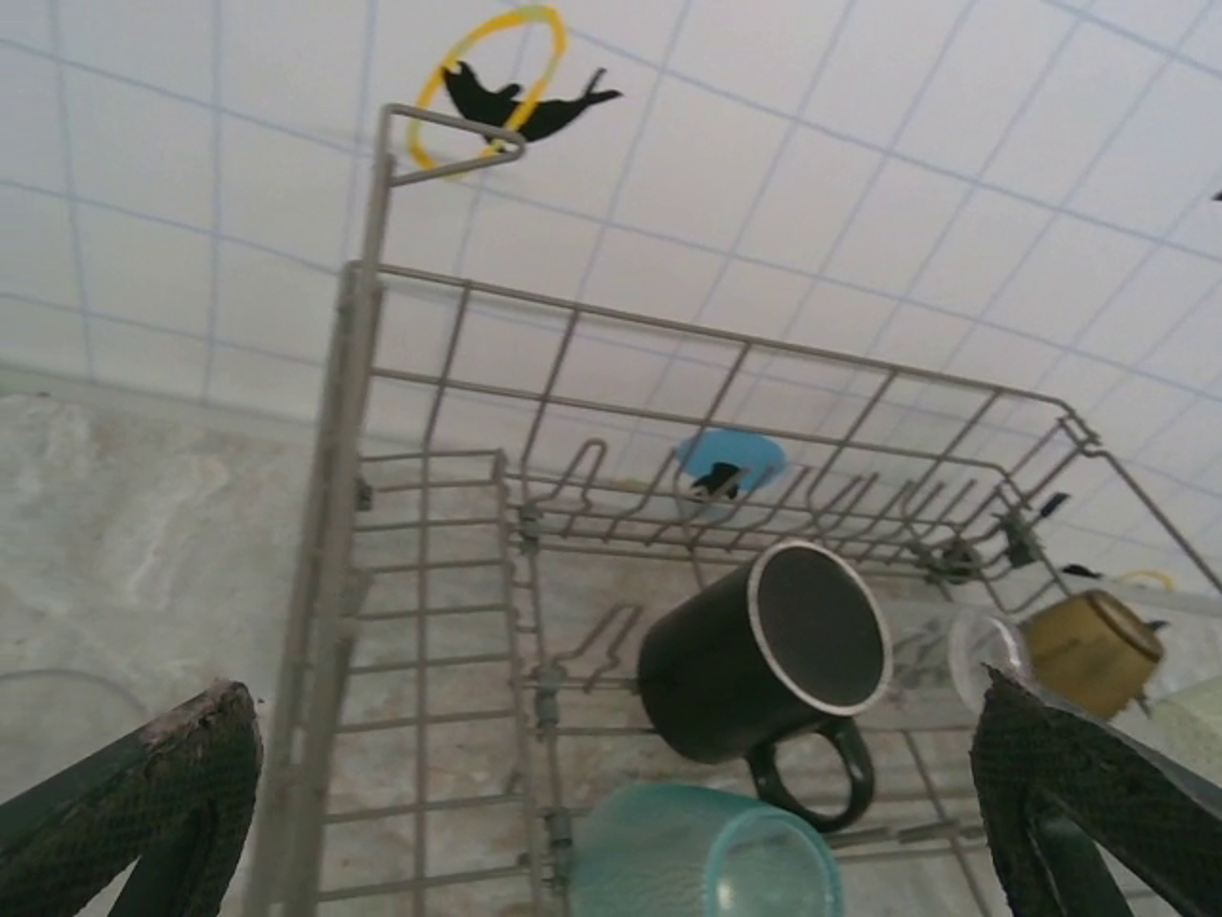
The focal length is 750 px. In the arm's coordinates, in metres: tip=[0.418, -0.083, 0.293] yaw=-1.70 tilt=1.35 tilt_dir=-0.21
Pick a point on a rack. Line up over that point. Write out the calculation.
Rack: pixel (482, 587)
Going straight down, the gripper lands: below the picture
Gap right in the picture ≈ 0.009 m
Gap up in the picture ≈ 0.241 m
Picture right, in the arm's axes = (cos(yaw), sin(yaw)) = (cos(-1.70), sin(-1.70)) = (-0.129, -0.992)
Picture up, in the arm's axes = (-sin(yaw), cos(yaw)) = (0.992, -0.129)
Move = gap right × picture right + gap up × picture up = 0.009 × (-0.129, -0.992) + 0.241 × (0.992, -0.129) = (0.238, -0.040) m
Goal = tip + move = (0.418, -0.083) + (0.238, -0.040) = (0.656, -0.123) m
Distance to move = √(0.238² + (-0.040)²) = 0.241 m
Lined up before moving (within 0.02 m)? 0.241 ≥ 0.02, so no
